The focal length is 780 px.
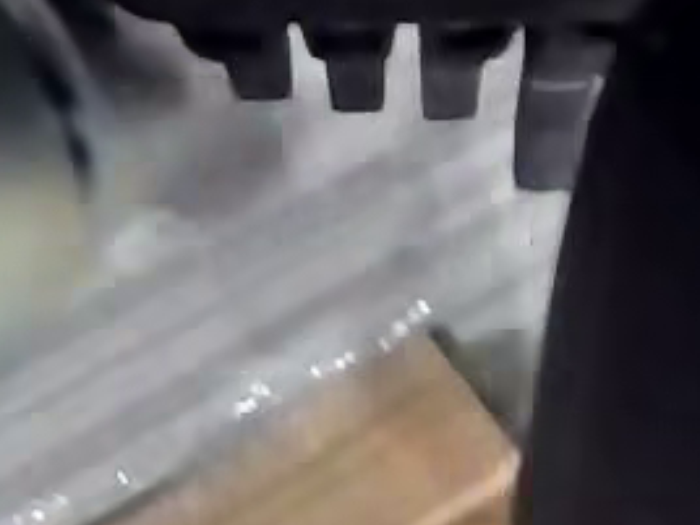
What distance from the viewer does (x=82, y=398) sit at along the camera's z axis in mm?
789

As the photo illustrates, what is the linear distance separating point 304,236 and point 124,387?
0.743ft

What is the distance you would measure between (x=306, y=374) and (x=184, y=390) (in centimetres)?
12.3

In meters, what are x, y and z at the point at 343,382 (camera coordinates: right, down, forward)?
(-0.005, 0.114, 0.775)

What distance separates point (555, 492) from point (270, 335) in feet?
2.49

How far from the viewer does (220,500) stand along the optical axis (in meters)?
0.73

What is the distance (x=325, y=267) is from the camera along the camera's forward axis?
80.2 centimetres

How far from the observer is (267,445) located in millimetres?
753

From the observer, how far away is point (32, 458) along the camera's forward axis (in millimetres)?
804

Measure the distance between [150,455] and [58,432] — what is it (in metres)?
0.09

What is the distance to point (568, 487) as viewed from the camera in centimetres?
6.7

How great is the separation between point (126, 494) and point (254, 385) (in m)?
0.15

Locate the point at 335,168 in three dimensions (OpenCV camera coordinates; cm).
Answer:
(-1.4, -9.0, 75.4)

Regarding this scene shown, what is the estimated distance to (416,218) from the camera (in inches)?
31.80

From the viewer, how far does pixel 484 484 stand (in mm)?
629

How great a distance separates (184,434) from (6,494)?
0.576ft

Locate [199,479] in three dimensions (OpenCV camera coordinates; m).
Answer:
(-0.135, 0.195, 0.758)

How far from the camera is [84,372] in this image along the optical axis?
778 millimetres
